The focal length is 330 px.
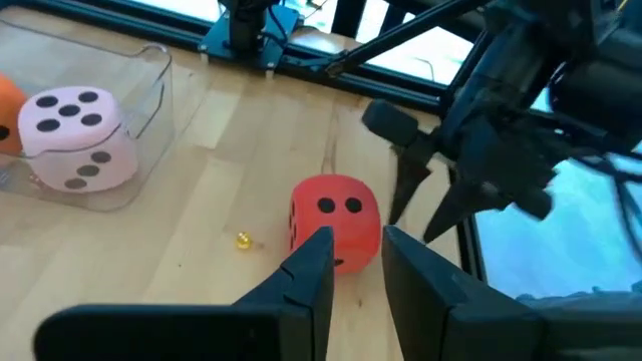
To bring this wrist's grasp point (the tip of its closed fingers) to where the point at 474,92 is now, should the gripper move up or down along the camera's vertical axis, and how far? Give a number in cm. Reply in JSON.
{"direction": "up", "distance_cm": 9.9}

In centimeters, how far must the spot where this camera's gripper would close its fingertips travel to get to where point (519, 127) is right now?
22.2

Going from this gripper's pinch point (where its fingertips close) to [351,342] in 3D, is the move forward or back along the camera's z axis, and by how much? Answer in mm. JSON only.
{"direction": "forward", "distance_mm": 203}

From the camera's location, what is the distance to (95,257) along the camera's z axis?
0.306 m

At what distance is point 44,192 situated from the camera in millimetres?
329

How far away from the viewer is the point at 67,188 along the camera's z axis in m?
0.325

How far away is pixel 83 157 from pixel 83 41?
0.324 m

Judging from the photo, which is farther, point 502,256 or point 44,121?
point 502,256

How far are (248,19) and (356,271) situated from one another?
41.7 cm

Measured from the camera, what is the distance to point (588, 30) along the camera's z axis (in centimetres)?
23.2

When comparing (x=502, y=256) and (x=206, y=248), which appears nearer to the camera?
(x=206, y=248)

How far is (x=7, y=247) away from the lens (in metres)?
0.295

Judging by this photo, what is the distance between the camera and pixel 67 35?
0.512 metres

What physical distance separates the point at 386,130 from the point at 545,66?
5.36 inches

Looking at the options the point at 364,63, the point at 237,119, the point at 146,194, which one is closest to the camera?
the point at 146,194

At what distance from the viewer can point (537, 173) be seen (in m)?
0.250

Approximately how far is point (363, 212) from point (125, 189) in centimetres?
26.3

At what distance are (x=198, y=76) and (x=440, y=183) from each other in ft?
1.351

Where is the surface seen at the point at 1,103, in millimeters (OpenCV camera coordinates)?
(-326, -82, 326)

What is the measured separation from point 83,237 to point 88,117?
119 mm

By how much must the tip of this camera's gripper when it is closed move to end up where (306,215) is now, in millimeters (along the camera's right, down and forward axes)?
(-27, 10, 202)

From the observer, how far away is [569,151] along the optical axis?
245 mm

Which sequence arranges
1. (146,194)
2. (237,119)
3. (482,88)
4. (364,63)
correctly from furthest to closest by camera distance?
(364,63), (237,119), (146,194), (482,88)

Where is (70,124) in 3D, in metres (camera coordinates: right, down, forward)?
(-0.247, -0.058, 0.313)

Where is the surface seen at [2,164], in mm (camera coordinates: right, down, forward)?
(-332, -20, 333)

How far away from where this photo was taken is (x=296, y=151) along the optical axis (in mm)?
455
